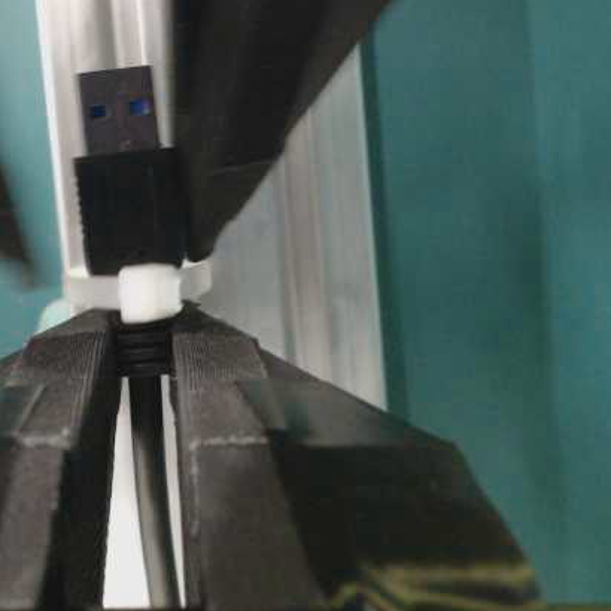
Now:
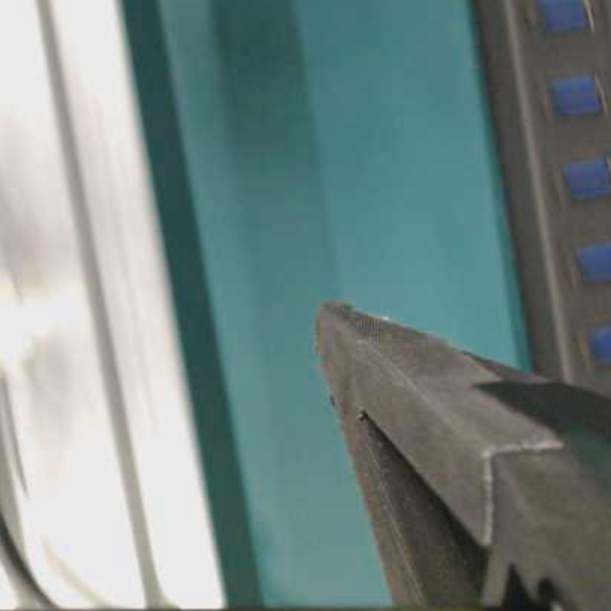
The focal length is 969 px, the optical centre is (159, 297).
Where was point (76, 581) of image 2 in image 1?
out of view
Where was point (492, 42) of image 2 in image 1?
out of view
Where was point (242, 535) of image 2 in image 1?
out of view
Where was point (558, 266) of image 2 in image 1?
out of view
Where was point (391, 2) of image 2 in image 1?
out of view
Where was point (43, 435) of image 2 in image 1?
out of view
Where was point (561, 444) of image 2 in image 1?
on the gripper
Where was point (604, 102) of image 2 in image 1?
out of view
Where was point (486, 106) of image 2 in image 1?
out of view
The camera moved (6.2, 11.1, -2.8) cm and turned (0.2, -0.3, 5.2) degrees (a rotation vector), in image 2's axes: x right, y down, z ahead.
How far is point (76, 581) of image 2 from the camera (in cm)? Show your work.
Match in image 1: out of view, so can't triangulate
Estimated depth: about 22.6 cm
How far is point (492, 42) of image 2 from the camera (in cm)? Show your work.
Match in image 1: out of view, so can't triangulate
Estimated depth: about 23.9 cm
